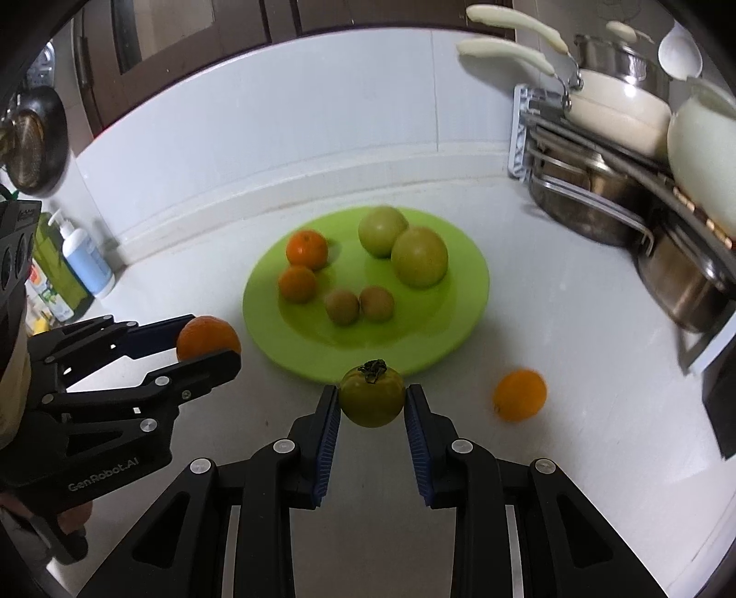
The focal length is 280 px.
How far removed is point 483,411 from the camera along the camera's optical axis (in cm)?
17.5

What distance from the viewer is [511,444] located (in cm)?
15.7

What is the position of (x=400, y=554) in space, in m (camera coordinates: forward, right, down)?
(0.121, 0.017, 0.140)

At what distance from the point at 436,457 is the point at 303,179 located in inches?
15.75

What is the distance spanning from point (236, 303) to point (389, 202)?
24.0 centimetres

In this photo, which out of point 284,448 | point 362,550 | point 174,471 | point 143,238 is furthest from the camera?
point 143,238

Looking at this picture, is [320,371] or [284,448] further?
[320,371]

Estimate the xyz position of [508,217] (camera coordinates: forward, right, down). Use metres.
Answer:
(0.323, 0.177, -0.128)

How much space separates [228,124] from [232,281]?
23.1cm

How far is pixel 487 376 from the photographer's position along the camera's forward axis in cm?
19.2

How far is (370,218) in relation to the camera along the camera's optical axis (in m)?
0.26

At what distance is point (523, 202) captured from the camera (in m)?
0.35

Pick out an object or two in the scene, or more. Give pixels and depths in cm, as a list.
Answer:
- plate (469, 285): 22.7 cm
- loose orange (520, 394): 15.2 cm
- small green persimmon (371, 393): 10.3 cm

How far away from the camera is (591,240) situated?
0.923 feet

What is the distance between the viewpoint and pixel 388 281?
0.26 m

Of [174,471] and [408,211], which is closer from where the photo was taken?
[174,471]

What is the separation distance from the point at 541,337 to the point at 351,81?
0.38 meters

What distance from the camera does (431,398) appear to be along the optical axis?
0.19m
